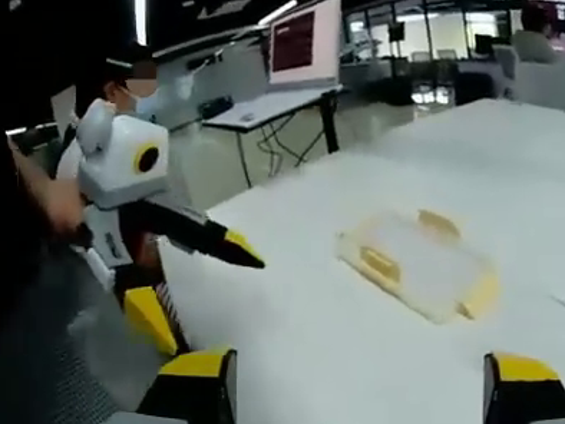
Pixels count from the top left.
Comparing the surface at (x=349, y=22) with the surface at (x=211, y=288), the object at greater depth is the surface at (x=349, y=22).
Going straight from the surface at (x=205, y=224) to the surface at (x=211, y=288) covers 0.14 metres.
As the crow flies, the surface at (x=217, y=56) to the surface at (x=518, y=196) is 5.00 metres.
